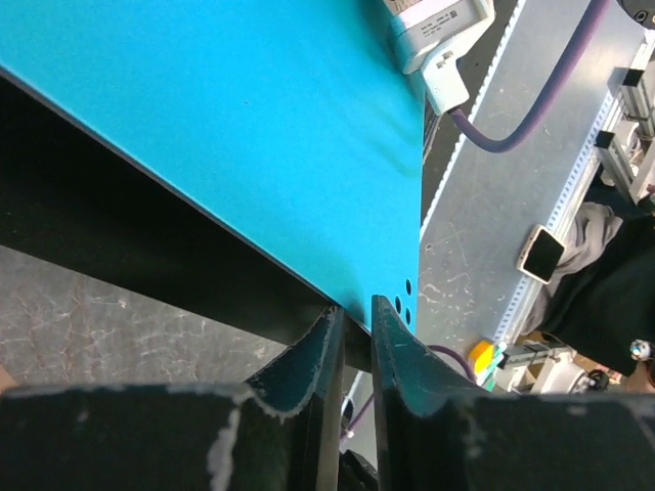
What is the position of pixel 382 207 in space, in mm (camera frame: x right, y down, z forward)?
(26, -18, 209)

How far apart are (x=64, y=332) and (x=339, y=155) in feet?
0.690

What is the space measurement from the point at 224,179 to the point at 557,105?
600mm

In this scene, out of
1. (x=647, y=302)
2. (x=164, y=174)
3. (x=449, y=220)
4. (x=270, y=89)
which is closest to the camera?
(x=164, y=174)

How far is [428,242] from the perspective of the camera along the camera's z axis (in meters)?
0.502

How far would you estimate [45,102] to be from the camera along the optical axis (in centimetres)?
10.0

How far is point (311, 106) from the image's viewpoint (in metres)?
0.185

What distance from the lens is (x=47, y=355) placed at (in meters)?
0.282

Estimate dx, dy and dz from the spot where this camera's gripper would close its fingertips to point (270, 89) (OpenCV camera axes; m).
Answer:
(-0.031, -0.077, 0.016)

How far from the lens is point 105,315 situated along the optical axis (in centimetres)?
29.5

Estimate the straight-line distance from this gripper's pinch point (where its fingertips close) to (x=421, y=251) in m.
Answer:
0.363

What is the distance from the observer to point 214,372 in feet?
1.222

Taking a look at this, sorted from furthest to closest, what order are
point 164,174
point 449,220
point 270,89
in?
point 449,220
point 270,89
point 164,174

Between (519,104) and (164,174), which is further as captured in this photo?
(519,104)

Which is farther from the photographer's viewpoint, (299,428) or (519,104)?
(519,104)

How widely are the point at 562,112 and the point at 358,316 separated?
0.594 meters

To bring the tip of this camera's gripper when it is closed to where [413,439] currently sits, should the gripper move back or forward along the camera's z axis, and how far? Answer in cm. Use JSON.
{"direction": "back", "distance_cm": 10.3}

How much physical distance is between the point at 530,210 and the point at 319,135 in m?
0.568

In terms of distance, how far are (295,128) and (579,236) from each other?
87.4 cm

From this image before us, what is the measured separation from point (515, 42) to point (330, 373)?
19.82 inches

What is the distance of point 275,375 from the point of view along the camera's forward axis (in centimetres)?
8.1

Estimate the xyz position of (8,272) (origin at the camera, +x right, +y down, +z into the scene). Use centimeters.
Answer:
(-17.1, 1.5, 25.1)

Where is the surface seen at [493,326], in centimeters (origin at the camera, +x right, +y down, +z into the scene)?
(28.3, 13.9, 73.2)

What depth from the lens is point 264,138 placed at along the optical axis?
155mm

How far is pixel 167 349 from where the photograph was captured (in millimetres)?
335

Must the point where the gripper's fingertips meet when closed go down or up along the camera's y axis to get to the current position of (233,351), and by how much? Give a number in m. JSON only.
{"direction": "down", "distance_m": 0.070}

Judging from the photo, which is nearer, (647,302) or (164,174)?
(164,174)
